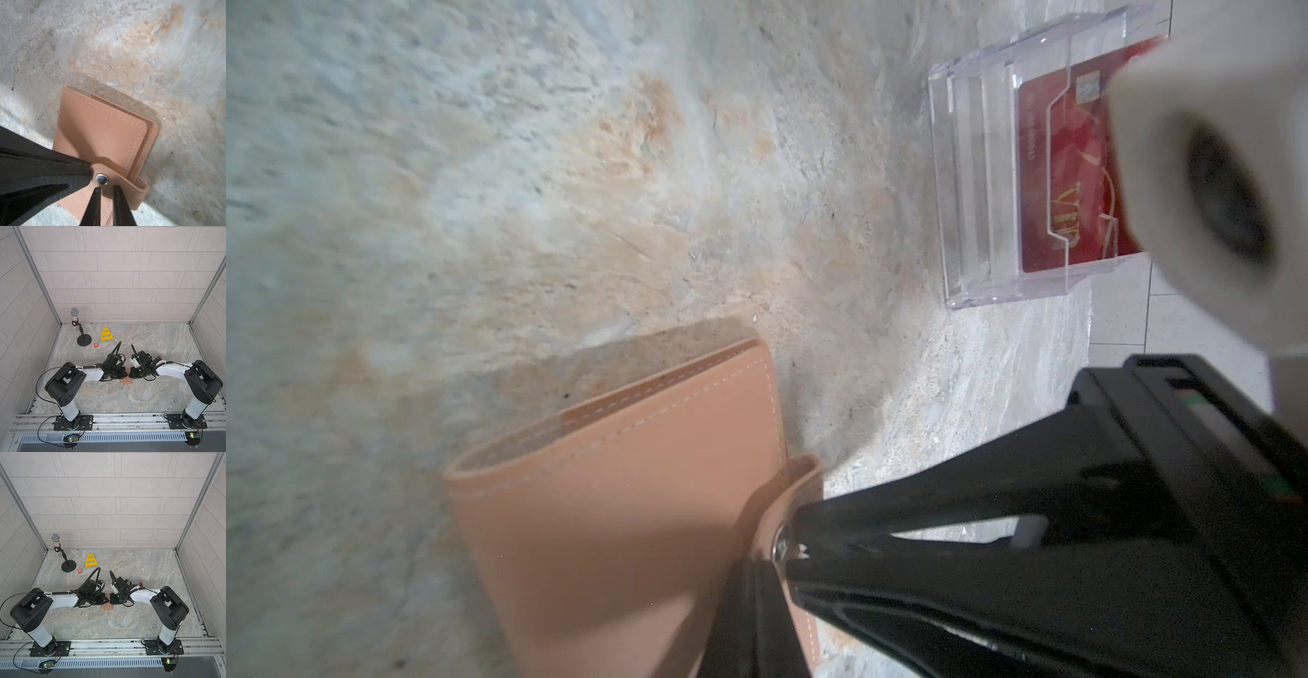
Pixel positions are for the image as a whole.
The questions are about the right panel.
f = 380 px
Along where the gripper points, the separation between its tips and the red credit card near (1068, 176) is 12.2 cm.
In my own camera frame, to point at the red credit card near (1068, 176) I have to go up.
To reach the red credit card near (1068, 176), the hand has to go right.
